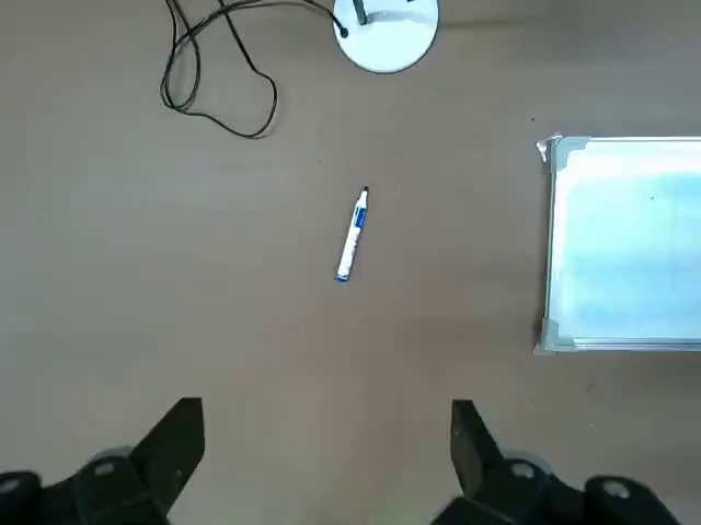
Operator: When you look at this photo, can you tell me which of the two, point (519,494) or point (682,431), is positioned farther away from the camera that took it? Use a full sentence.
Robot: When point (519,494) and point (682,431) are compared by camera distance, the farther is point (682,431).
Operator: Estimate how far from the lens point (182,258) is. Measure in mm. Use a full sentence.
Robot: The depth of point (182,258) is 618 millimetres.
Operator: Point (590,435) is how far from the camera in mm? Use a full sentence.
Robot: The depth of point (590,435) is 623 millimetres.
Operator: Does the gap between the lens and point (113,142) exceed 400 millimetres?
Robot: Yep
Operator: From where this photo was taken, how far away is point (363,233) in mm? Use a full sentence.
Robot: Relative to the camera, point (363,233) sits at a depth of 603 millimetres.
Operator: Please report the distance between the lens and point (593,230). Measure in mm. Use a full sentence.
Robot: The range from the camera to point (593,230) is 581 millimetres.
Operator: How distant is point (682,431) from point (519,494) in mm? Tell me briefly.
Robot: Straight-line distance, point (519,494) to point (682,431): 720 millimetres.
